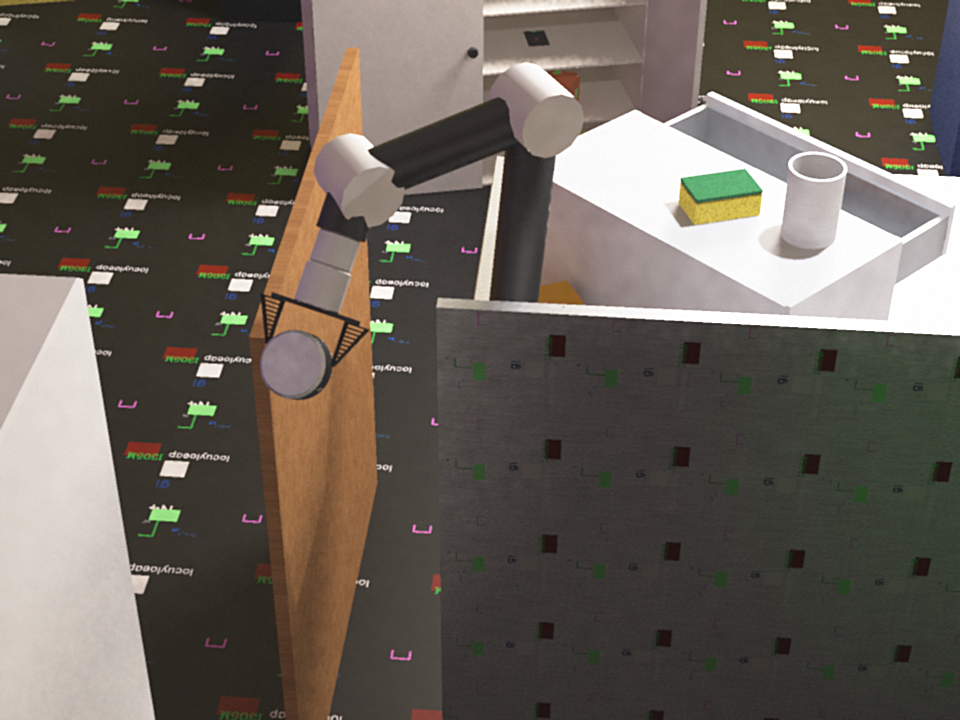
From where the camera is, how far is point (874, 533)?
87.04 inches

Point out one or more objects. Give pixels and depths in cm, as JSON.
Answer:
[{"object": "mug", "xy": [813, 200], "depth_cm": 220.4}, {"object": "sponge", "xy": [720, 196], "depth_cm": 227.7}]

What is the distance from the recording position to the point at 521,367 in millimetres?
2100

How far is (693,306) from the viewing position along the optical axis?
227.2 centimetres

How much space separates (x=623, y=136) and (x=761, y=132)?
0.229 meters

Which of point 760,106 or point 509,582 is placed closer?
point 509,582

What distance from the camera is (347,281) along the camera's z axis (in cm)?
207.4

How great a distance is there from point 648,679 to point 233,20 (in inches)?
124.66

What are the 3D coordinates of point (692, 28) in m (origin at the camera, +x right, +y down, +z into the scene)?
(0.466, -0.727, 3.707)

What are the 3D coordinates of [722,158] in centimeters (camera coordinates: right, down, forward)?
(35.0, -29.1, 244.2)

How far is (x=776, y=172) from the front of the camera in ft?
8.460

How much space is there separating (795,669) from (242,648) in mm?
1059

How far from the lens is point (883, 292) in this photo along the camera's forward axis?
2.296m

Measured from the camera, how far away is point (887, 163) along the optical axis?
14.331ft

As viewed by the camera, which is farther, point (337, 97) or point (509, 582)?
point (337, 97)

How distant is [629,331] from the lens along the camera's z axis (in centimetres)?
205.4

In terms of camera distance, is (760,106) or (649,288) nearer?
(649,288)

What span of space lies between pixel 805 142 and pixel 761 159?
90 mm
